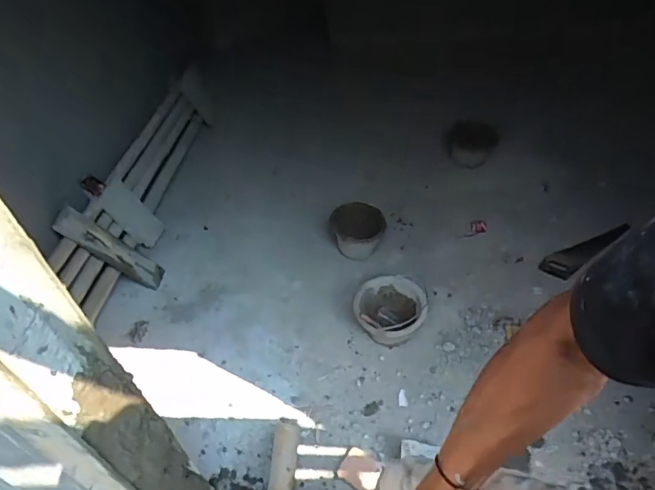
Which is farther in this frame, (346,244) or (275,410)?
(346,244)

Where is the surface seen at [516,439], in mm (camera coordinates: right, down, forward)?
(168, 173, 435)

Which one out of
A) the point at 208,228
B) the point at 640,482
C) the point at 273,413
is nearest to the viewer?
the point at 640,482

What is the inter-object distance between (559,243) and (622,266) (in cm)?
201.5

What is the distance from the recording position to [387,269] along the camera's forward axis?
2209 mm

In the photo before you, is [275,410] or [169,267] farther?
[169,267]

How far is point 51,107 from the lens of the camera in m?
1.935

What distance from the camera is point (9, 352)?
0.625 metres

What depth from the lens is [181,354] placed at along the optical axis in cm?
194.9

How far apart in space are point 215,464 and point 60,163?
136.1 cm

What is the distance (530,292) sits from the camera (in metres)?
1.977

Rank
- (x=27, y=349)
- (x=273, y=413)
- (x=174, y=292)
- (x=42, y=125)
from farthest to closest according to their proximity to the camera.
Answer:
(x=174, y=292) > (x=42, y=125) > (x=273, y=413) > (x=27, y=349)

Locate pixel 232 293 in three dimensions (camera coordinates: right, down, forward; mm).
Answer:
(-425, 218, 2188)

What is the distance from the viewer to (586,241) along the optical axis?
213.2 centimetres

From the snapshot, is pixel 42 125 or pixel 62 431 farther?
pixel 42 125

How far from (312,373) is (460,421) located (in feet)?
4.651

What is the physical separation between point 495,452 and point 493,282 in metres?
1.699

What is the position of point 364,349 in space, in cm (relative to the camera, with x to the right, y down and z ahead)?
(14.3, 40.1, 188.1)

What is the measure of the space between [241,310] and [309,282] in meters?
0.326

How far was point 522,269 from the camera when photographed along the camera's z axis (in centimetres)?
207.1

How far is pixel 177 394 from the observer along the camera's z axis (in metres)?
1.783

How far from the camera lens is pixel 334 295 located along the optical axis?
85.62 inches

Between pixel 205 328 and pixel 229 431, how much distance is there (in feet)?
1.654
